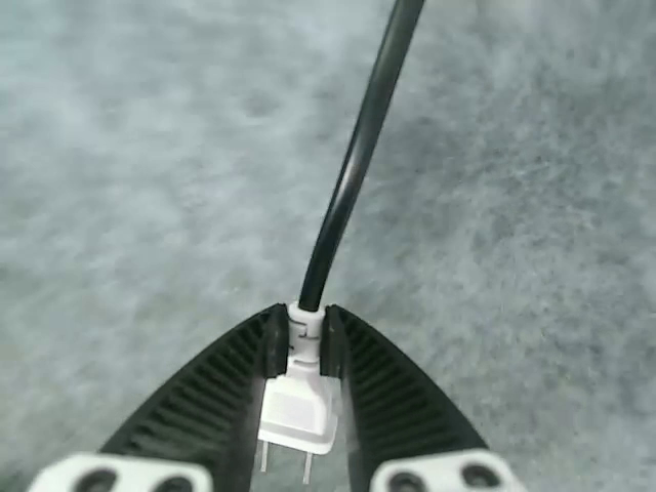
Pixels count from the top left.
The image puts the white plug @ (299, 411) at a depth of 14.3 cm.
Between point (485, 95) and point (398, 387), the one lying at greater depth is point (485, 95).
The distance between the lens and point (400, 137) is 14.7 cm.
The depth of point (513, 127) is 14.5 cm.
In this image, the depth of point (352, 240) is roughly 16.4 cm.
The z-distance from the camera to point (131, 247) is 16.8 cm.
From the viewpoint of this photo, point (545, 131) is 14.5 cm away.
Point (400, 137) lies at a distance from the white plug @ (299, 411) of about 9.1 cm.
